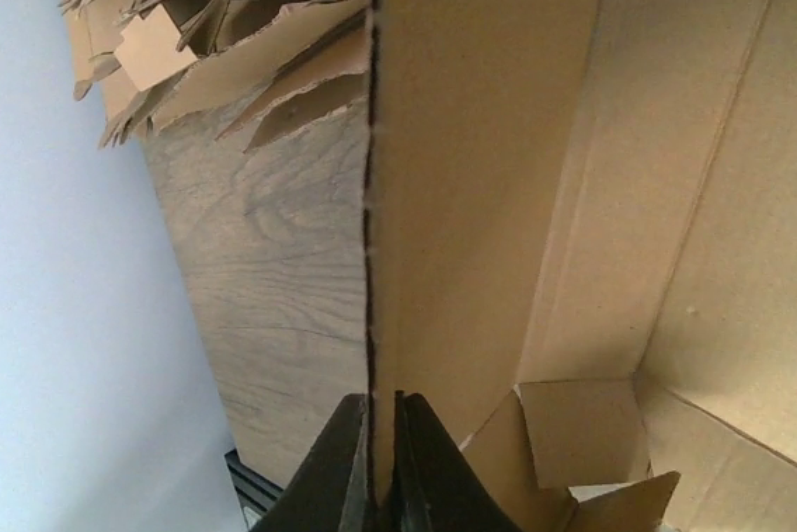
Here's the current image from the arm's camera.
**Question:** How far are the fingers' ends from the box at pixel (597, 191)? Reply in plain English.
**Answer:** I'd put it at 139 mm.

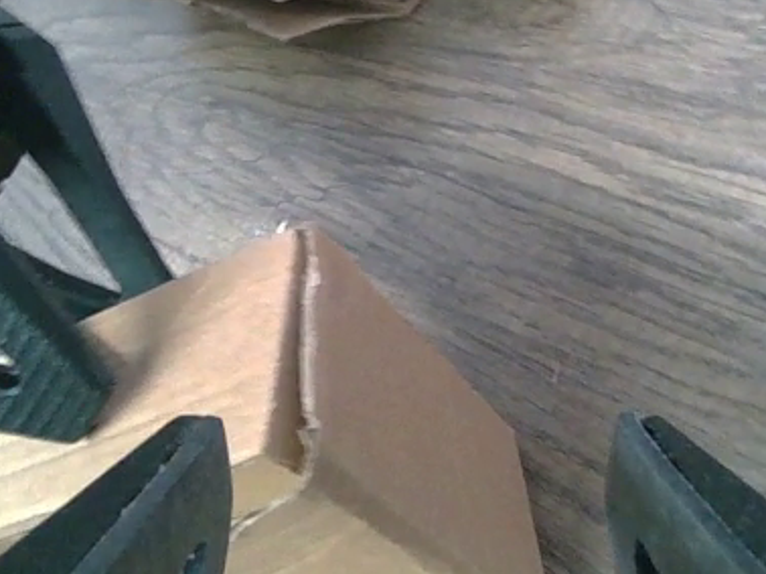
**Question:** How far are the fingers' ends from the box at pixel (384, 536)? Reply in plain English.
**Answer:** I'd put it at 46 mm.

